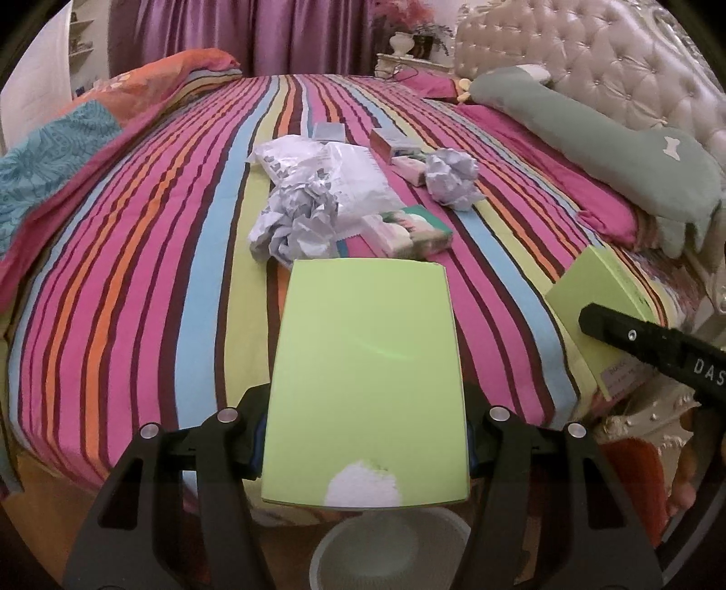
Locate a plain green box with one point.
[365, 386]

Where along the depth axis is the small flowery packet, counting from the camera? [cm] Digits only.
22.4

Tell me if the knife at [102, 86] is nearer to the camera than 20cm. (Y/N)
Can't see any knife.

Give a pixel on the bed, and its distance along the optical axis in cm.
[135, 272], 19.3cm

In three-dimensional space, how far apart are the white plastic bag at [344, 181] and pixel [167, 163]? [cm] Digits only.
32.0

